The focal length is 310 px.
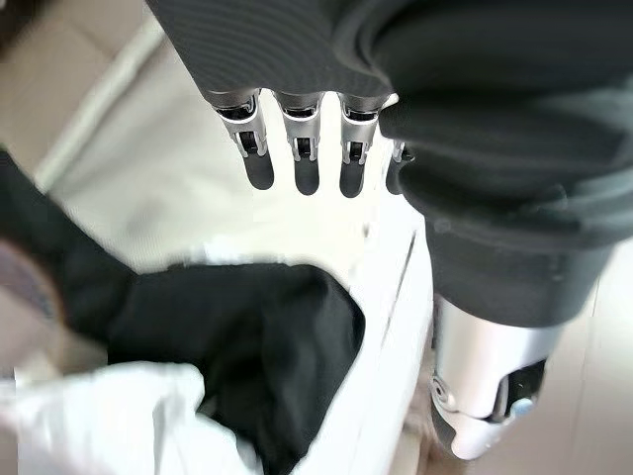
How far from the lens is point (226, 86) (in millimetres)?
89

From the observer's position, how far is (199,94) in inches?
14.87

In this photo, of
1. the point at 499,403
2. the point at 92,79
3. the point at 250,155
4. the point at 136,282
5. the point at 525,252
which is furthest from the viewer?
the point at 92,79

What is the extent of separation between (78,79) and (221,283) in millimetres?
327

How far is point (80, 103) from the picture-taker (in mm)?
385

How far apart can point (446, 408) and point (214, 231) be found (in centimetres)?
33.3

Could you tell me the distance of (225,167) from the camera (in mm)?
373

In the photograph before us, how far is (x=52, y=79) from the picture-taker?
366 millimetres

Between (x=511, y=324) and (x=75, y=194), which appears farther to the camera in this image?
(x=75, y=194)

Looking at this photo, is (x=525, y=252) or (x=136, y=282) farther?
(x=136, y=282)

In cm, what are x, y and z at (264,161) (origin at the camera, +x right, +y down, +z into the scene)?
(-3.3, -5.1, 16.7)

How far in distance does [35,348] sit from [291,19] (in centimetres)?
38.7

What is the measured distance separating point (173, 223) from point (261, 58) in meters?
0.317

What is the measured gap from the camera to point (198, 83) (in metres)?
0.092

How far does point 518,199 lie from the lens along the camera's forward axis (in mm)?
53

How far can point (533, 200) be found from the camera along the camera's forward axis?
0.169ft

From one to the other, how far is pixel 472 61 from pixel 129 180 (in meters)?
0.385

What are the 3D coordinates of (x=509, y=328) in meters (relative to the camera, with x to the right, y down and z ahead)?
(0.037, 0.014, 0.063)

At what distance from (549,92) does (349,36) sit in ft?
0.111

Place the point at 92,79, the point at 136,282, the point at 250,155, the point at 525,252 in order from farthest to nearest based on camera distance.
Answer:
the point at 92,79 > the point at 136,282 > the point at 250,155 > the point at 525,252

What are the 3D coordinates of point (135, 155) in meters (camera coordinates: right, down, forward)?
(-0.214, -0.113, 0.350)

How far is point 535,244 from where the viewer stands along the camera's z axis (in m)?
0.053

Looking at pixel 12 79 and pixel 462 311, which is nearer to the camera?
pixel 462 311
